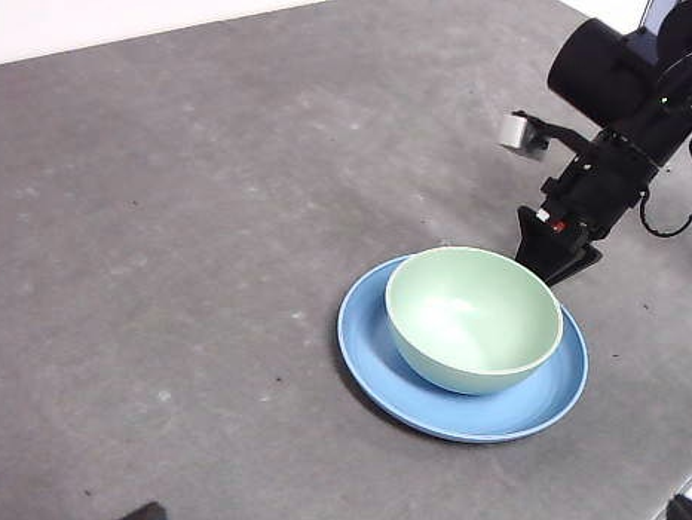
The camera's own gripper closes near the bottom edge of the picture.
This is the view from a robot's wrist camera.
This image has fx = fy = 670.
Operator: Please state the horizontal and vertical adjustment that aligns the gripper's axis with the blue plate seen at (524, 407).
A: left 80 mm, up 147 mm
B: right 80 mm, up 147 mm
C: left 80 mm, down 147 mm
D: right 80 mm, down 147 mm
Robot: D
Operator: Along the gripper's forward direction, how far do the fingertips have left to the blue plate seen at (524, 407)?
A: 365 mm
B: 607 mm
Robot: A
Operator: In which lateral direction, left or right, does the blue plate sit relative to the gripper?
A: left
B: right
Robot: B
